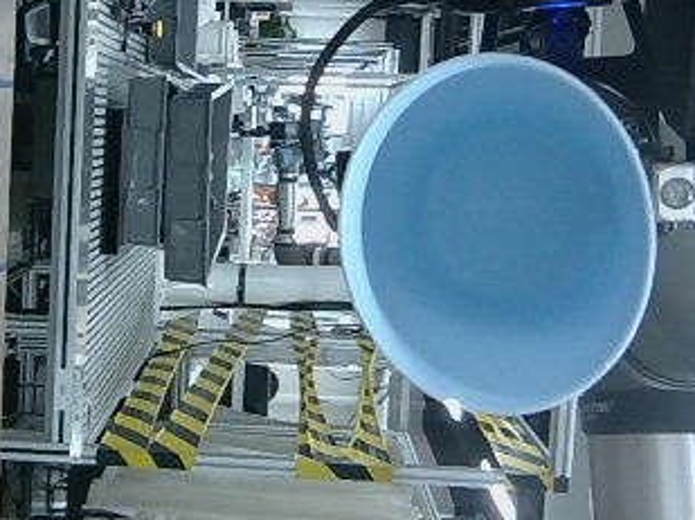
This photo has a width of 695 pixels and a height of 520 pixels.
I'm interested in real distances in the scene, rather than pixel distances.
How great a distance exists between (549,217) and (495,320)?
1.52 inches

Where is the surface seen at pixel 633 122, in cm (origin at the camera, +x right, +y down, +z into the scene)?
(10.4, -5.1, 39.6)

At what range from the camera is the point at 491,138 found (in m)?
0.34

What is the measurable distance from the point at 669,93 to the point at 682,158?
0.108ft

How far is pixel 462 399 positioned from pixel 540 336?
0.121ft

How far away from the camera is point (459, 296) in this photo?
344 millimetres

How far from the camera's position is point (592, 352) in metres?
0.32

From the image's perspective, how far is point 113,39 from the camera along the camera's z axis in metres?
2.02

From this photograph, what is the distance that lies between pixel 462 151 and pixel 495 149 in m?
0.01

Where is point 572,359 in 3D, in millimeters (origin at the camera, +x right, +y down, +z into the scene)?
(65, 29, 321)

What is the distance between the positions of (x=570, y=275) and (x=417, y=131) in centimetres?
6.6

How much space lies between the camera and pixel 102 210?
6.761 feet

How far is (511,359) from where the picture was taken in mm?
327

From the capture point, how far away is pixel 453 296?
1.126ft

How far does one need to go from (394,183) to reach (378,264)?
0.03 m

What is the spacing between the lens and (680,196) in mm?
375

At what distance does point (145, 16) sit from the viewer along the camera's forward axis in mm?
2241

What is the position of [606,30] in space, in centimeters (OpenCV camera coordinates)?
(10.2, -9.2, 42.5)
